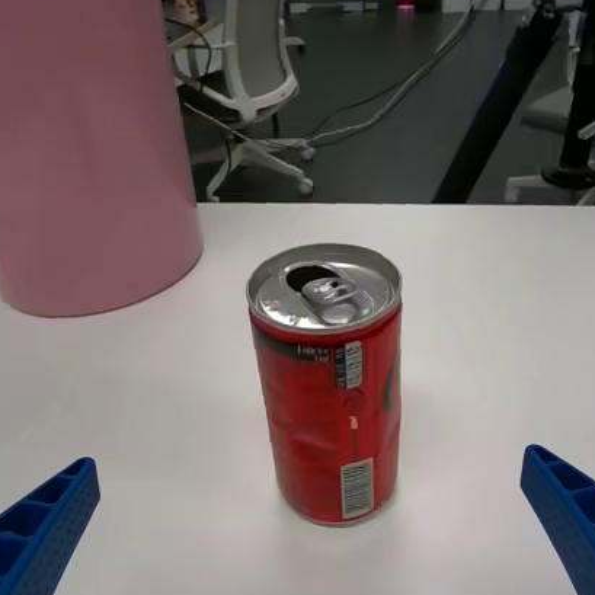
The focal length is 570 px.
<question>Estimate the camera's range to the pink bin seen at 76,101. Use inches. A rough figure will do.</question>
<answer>The pink bin seen at 76,101 sits about 12 in away.</answer>
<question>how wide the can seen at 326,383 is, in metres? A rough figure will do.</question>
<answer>I'd say 0.05 m.</answer>
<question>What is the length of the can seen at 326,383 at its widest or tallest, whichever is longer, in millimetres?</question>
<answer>Approximately 112 mm.</answer>
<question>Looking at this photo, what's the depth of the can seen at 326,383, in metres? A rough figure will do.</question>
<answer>I'd estimate 0.18 m.</answer>
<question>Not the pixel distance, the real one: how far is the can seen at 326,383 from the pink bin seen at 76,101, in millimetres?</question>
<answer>It comes to 216 mm.</answer>
